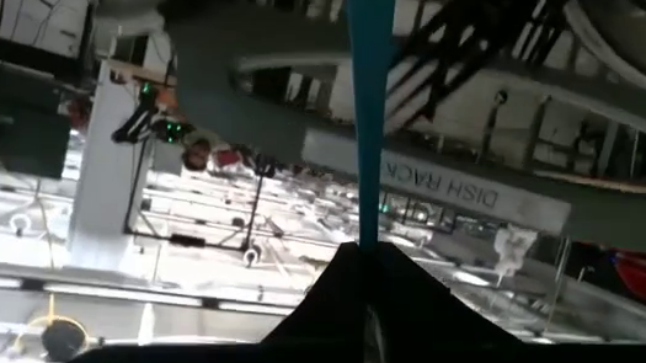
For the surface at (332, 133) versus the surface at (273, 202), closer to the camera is the surface at (332, 133).
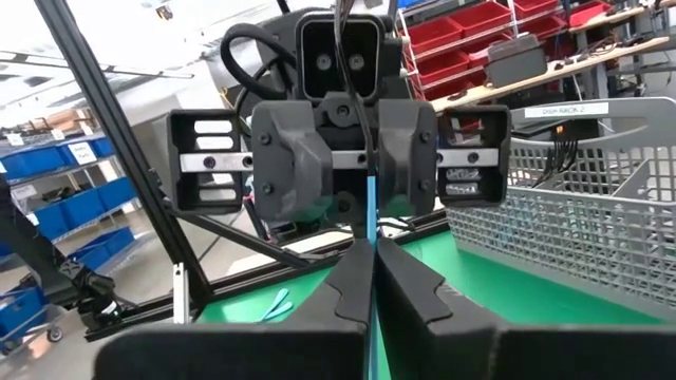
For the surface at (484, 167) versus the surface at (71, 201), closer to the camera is the surface at (484, 167).
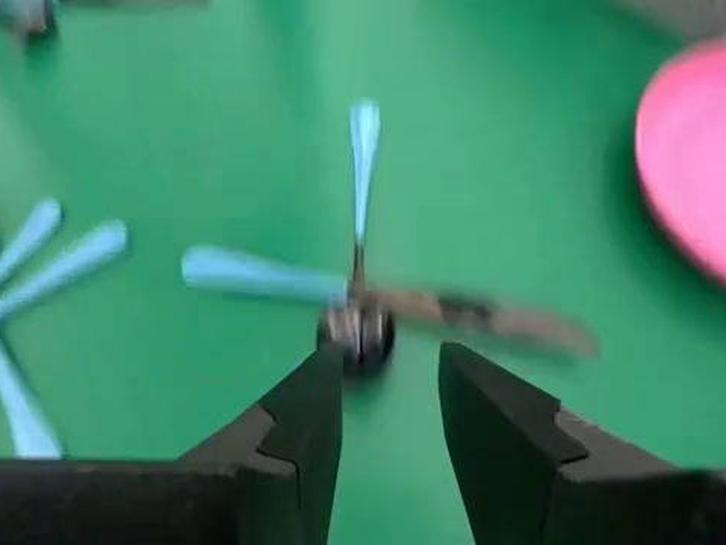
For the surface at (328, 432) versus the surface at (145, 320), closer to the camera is the surface at (328, 432).
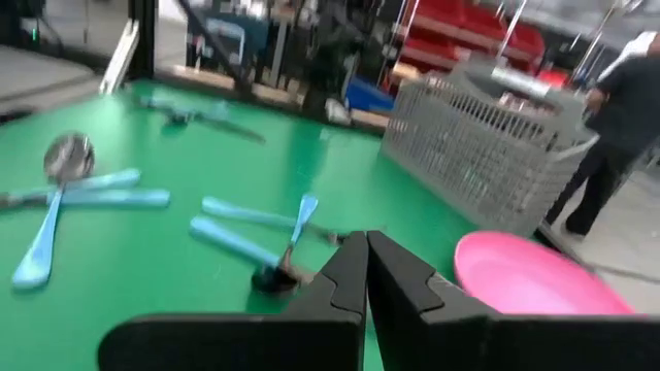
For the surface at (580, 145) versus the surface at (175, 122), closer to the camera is the surface at (580, 145).
